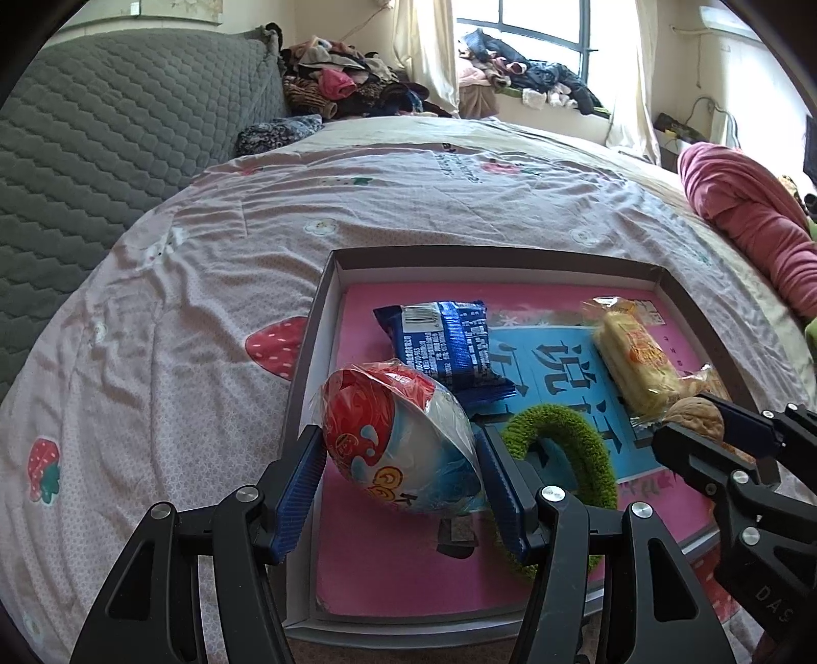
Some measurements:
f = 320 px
hey, quick one: if someone slid the wrapped egg-shaped treat over to the shallow box lid, would it be getting closer to the camera or farther from it?

Farther.

To be placed on the shallow box lid, does the wrapped egg-shaped treat have to go down or up in the frame?

Up.

For grasp planning: is the width of the wrapped egg-shaped treat more than 10 cm? Answer yes or no.

No.

